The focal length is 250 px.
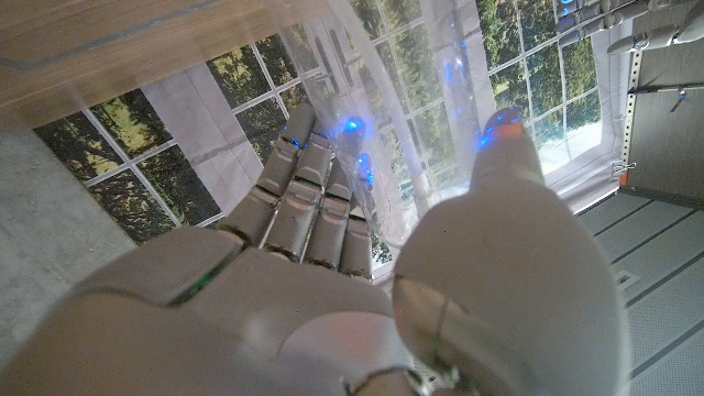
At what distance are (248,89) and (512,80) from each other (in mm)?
767

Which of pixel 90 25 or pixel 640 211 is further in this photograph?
pixel 640 211

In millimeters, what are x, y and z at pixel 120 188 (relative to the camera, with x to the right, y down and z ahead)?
(-575, -41, 600)

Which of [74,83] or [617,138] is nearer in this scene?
[74,83]

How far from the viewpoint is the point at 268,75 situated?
60.1 centimetres

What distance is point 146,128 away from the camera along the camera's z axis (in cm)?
57.6

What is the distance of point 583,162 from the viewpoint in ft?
2.992

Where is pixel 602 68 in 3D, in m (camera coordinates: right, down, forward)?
(0.817, -0.424, 0.818)

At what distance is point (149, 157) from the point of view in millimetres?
595

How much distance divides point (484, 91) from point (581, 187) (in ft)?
1.871

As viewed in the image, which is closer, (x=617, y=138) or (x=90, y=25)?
(x=90, y=25)

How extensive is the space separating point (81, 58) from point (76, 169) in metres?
0.366

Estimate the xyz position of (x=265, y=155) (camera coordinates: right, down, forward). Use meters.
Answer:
(-0.241, -0.126, 0.654)

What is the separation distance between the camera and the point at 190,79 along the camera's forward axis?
1.855ft

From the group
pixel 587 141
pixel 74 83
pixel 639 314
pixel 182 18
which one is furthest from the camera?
pixel 639 314

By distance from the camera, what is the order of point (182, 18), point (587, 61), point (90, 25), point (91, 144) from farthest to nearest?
point (587, 61) → point (91, 144) → point (182, 18) → point (90, 25)

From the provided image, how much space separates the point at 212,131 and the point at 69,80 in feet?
0.794

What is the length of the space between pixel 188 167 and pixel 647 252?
228.4 cm

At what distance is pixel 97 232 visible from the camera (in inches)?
22.37

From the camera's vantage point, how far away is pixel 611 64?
81.9 centimetres

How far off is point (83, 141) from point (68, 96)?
16.5 centimetres

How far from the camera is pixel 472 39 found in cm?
69.6

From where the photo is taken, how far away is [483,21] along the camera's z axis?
0.691 meters
